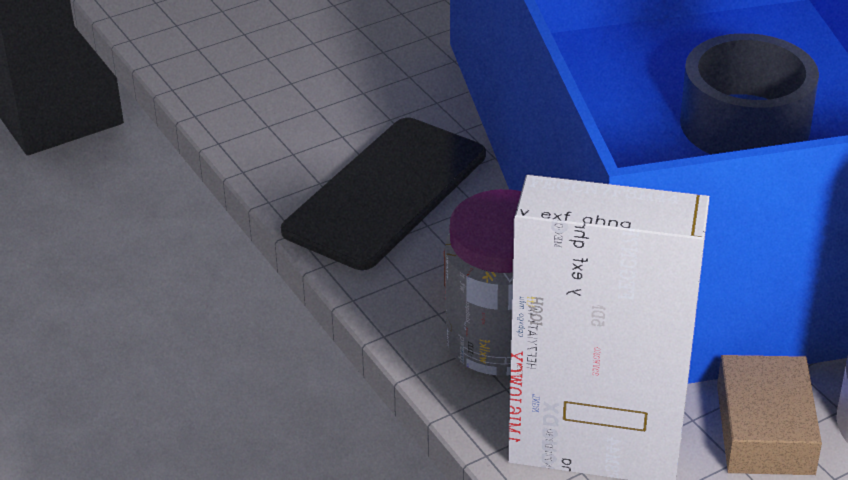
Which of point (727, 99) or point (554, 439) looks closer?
point (554, 439)

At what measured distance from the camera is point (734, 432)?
98.6 centimetres

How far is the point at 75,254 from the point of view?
225.5 cm

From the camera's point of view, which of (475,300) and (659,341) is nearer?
(659,341)

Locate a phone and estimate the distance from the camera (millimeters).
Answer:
(383, 193), 1192 millimeters

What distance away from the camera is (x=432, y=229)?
117.4 cm

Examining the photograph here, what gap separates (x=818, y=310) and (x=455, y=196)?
0.279 metres

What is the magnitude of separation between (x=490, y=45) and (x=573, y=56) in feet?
0.482

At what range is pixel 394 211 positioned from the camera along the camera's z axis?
3.860ft

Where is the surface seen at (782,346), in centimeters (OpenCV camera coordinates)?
(21.9, 6.5, 105.3)

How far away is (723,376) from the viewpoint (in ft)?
3.360

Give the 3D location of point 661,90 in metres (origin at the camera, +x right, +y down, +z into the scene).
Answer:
(0.178, -0.112, 1.292)

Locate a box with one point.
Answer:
(768, 415)

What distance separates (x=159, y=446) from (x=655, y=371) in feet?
3.765

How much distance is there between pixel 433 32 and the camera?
4.471 ft

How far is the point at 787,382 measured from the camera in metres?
1.016

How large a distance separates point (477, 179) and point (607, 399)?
0.296 m

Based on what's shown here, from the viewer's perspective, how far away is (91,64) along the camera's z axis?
7.836 ft

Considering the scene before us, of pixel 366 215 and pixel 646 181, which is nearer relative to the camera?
pixel 646 181
